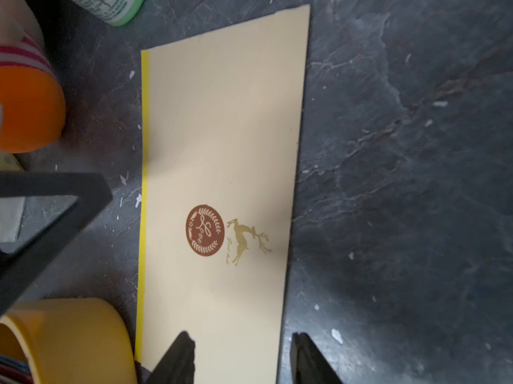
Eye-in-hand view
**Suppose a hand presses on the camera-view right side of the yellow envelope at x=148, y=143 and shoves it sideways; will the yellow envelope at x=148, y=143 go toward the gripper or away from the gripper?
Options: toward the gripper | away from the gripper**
away from the gripper

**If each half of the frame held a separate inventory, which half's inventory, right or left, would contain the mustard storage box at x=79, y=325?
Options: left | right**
left

